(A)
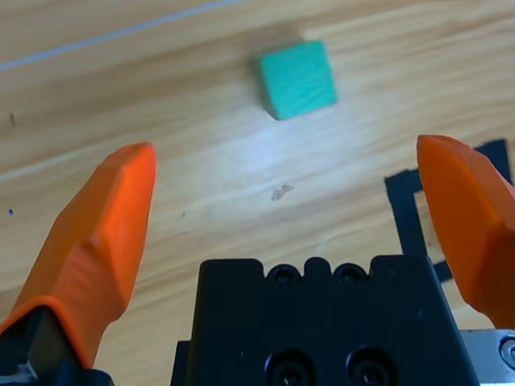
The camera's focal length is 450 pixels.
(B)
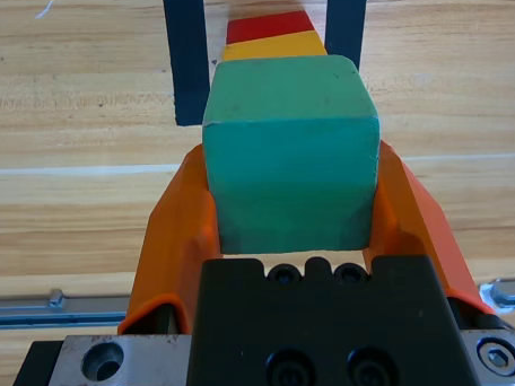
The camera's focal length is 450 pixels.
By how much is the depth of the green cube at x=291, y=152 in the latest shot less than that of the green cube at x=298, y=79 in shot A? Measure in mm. 162 millimetres
